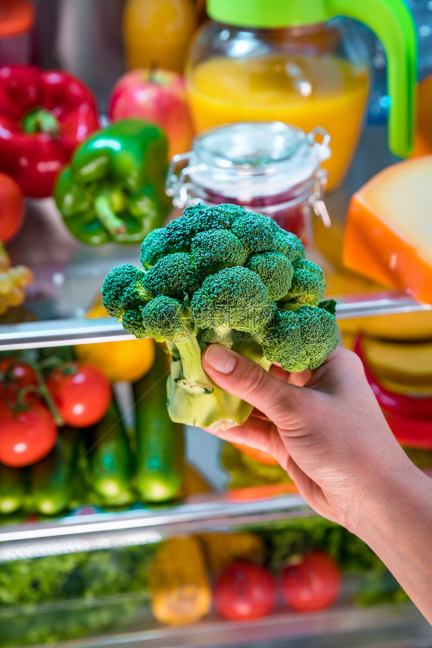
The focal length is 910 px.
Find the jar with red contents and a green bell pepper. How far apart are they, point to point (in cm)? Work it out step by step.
Jar with red contents: pixel (255, 172), depth ≈ 62.2 cm
Green bell pepper: pixel (116, 184), depth ≈ 71.9 cm
Offset across the image ≈ 10.7 cm
Depth offset = 71.9 - 62.2 = 9.7 cm
Total distance = sqrt(offset across the image^2 + depth offset^2) = sqrt(10.7^2 + 9.7^2) = 14.4 cm
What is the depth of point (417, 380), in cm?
75.3
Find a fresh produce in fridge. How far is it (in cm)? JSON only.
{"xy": [222, 302], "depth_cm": 49.0}
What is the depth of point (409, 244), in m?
0.632
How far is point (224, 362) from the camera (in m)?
0.523
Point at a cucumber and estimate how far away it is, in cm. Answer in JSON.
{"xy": [156, 437], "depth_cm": 73.7}
